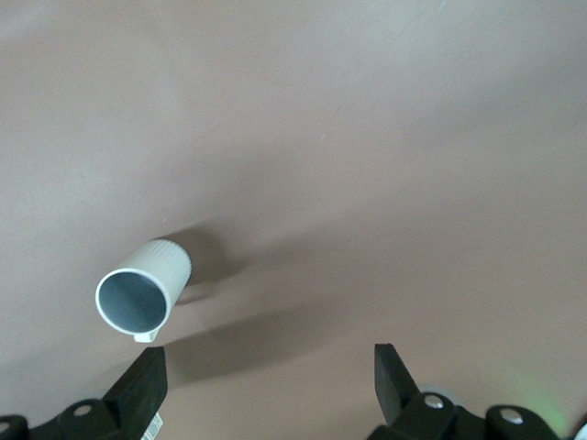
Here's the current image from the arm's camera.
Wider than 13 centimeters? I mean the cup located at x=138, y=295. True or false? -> False
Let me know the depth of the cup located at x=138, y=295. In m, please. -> Approximately 0.441 meters
